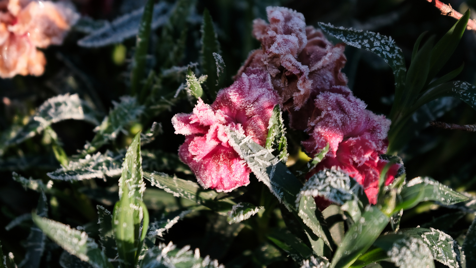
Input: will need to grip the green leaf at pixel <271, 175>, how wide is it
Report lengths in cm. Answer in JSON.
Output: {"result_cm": 0.9}
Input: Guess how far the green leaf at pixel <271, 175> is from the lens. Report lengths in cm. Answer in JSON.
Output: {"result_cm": 13.2}
